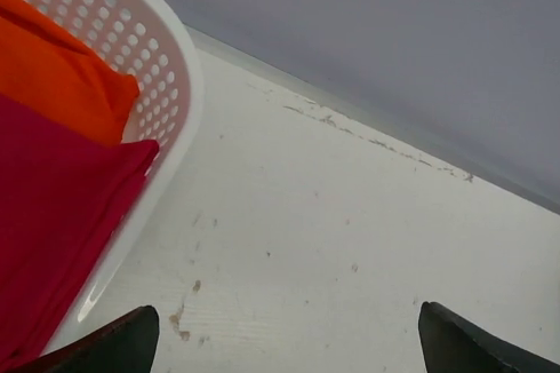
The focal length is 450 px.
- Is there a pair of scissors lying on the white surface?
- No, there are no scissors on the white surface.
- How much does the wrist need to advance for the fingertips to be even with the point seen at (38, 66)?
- About 18.2 cm along the axis.
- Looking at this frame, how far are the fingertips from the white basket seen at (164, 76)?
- The gap is 21.5 cm.
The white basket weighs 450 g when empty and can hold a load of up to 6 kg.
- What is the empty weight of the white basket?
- The white basket weighs 450 g when empty.
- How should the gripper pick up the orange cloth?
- Pinch a loose fold of the cloth and lift it slowly so it doesn't snag on the basket's holes.
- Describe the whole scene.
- A white plastic basket with round holes sits at the left, holding orange and dark red fabric. It rests on a worn white surface with scuffs and chipped marks, next to a plain greyish wall or panel. Two dark gripper fingers show at the bottom of the view.
